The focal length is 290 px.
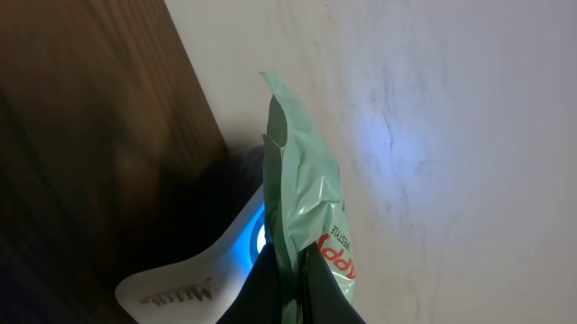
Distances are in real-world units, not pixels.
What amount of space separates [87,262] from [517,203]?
0.999ft

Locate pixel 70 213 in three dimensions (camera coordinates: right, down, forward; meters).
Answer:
(-0.095, 0.023, 0.128)

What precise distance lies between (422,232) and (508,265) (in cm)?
8.9

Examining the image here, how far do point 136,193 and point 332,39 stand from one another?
0.16 m

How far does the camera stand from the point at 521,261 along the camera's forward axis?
0.27 m

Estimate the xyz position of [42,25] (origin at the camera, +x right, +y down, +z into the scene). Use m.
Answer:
(-0.108, -0.060, 0.129)

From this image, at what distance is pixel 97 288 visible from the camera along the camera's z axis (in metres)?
0.13

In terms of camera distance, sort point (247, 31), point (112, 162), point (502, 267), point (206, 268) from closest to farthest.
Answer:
point (206, 268)
point (112, 162)
point (247, 31)
point (502, 267)

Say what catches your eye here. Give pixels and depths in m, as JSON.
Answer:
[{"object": "white scanner", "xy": [176, 290], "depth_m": 0.120}]

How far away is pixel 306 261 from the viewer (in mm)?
80

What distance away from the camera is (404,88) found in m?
0.21

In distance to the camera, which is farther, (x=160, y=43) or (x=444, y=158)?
(x=444, y=158)

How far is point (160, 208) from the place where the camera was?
7.02 inches

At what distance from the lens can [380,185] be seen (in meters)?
0.26

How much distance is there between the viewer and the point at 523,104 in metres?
0.20

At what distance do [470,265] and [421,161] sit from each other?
0.13 m

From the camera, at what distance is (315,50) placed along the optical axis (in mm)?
213

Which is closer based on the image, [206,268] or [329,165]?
[329,165]
